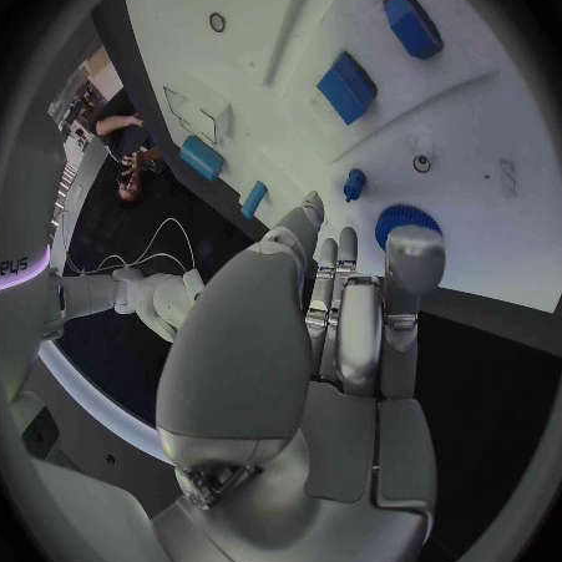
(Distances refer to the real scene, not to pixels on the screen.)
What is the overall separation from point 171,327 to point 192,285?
0.297 ft

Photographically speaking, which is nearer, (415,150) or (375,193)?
(415,150)

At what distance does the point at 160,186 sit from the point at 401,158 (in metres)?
1.362

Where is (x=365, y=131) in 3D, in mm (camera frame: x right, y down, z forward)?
(48, -68, 75)

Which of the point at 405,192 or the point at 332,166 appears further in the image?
the point at 332,166

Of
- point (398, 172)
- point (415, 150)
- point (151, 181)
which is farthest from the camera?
point (151, 181)

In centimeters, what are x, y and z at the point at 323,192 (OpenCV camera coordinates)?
(4.3, -7.2, 16.0)

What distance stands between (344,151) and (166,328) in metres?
0.365

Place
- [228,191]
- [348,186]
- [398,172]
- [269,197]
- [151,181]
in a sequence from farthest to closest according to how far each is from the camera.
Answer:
1. [151,181]
2. [228,191]
3. [269,197]
4. [348,186]
5. [398,172]

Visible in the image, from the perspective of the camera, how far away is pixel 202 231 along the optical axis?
3.345 ft

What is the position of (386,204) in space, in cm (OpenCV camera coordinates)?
(8.7, -5.0, 11.8)

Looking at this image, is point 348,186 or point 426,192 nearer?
point 426,192

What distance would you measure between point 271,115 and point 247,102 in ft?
0.075

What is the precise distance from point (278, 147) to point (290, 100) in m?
0.055

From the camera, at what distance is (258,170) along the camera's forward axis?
0.174m

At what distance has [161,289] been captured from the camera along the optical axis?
0.934ft

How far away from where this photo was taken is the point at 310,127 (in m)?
0.097

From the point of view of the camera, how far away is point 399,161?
0.265ft

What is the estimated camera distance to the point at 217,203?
19.04 inches

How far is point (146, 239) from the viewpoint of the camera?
93.9cm

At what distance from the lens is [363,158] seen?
9.9 cm

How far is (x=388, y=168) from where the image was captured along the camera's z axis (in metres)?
0.091

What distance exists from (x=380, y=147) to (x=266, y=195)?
0.507ft
